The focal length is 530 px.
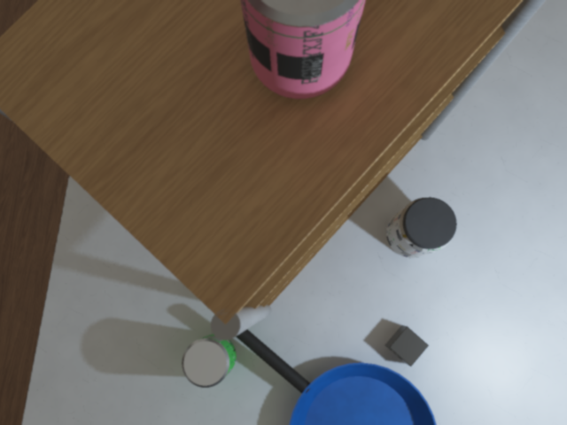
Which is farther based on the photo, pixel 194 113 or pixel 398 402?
pixel 398 402

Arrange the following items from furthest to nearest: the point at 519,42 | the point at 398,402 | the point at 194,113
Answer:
the point at 519,42 > the point at 398,402 > the point at 194,113

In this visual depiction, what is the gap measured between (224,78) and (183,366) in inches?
21.47

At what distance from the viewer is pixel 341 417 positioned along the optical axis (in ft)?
2.918

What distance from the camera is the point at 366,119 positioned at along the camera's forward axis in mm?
381

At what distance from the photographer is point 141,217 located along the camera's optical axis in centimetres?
37.1

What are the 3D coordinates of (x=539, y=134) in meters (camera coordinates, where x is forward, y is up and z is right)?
(0.970, 0.142, 0.465)

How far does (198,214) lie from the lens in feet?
1.217

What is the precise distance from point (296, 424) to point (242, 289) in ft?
1.917

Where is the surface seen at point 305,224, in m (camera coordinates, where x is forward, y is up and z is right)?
(0.369, -0.008, 0.015)

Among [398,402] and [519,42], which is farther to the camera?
[519,42]

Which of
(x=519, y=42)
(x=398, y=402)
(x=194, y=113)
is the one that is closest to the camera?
(x=194, y=113)

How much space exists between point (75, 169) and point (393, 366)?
0.693m

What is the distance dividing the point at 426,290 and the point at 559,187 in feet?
0.997

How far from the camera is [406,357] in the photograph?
86.4 cm

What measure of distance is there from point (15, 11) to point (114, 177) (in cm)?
180.7

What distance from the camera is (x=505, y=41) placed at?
1.979ft

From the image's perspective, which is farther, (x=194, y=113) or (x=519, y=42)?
(x=519, y=42)

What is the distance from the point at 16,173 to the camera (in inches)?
68.30

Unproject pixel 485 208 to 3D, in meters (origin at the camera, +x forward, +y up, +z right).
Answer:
(0.949, 0.007, 0.358)

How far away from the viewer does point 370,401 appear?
89.3 cm

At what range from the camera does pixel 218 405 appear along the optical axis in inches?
35.40

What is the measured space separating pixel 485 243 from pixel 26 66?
31.21 inches
